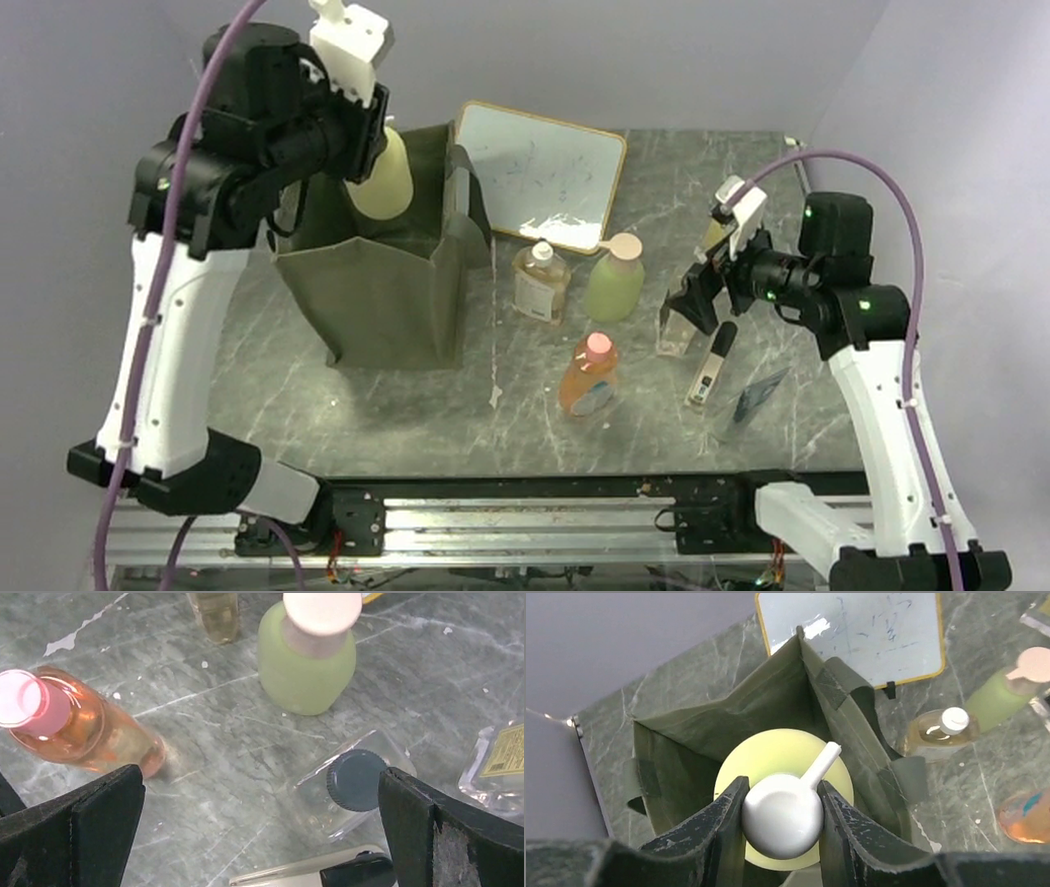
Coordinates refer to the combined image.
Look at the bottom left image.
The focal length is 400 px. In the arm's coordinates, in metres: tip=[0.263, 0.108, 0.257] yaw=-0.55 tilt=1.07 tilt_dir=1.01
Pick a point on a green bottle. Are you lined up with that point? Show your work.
Green bottle: at (308, 648)
Where the gripper would land if it went straight down: (263, 788)
Gap right in the image ≈ 0.027 m
Gap up in the image ≈ 0.087 m
Image right, in the arm's axes = (cos(yaw), sin(yaw)) = (cos(-0.55), sin(-0.55)) = (0.853, -0.523)
Image up, in the arm's axes = (-sin(yaw), cos(yaw)) = (0.523, 0.853)
Move = gap right · image right + gap up · image up = 0.027 · (0.853, -0.523) + 0.087 · (0.523, 0.853) = (0.069, 0.060) m
Target = tip + move = (0.263, 0.108) + (0.069, 0.060) = (0.332, 0.168) m
Distance to move = √(0.069² + 0.060²) = 0.091 m
Lined up (within 0.02 m)? 0.091 ≥ 0.02, so no
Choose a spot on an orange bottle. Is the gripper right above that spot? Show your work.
Orange bottle: at (76, 722)
Where the gripper would land if it went straight down: (263, 788)
Gap right in the image ≈ -0.109 m
Gap up in the image ≈ 0.032 m
Image right, in the arm's axes = (cos(yaw), sin(yaw)) = (cos(-0.55), sin(-0.55)) = (0.853, -0.523)
Image up, in the arm's axes = (-sin(yaw), cos(yaw)) = (0.523, 0.853)
Move = gap right · image right + gap up · image up = -0.109 · (0.853, -0.523) + 0.032 · (0.523, 0.853) = (-0.076, 0.084) m
Target = tip + move = (0.263, 0.108) + (-0.076, 0.084) = (0.187, 0.192) m
Distance to move = √((-0.076)² + 0.084²) = 0.113 m
Lined up (within 0.02 m)? 0.113 ≥ 0.02, so no
